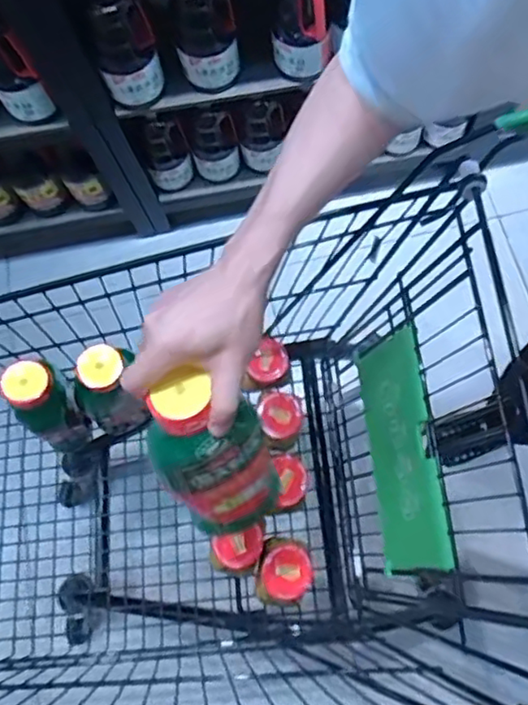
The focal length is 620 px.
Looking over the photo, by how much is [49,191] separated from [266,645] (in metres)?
0.960

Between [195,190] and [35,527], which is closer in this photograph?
[35,527]

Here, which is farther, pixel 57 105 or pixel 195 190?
pixel 195 190

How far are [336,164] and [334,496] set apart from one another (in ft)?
2.047

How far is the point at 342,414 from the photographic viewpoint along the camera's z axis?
3.030ft

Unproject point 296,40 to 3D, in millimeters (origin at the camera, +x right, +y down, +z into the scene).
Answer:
(55, -517, 968)

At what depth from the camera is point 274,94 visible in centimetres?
109.4

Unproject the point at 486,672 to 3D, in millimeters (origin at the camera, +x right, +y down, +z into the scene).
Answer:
(208, 290, 586)

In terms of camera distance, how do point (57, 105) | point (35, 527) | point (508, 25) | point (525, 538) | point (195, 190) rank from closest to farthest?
point (508, 25) → point (525, 538) → point (35, 527) → point (57, 105) → point (195, 190)

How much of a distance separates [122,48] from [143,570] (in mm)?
776

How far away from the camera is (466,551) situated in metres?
0.597

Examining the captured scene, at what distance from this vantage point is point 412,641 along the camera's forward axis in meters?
0.729

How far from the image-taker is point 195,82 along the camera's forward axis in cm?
103.5

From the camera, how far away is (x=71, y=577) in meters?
0.923

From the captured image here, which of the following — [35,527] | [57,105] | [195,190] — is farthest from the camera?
[195,190]

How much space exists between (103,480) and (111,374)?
0.291 meters

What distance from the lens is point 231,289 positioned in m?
0.452

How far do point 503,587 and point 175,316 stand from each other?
365 mm

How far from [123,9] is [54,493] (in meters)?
0.717

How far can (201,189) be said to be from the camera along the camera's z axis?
4.542 ft

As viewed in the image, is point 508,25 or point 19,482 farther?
point 19,482

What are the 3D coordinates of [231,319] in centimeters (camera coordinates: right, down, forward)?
(-2.1, -2.6, 45.3)

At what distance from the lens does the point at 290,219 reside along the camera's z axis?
1.480ft
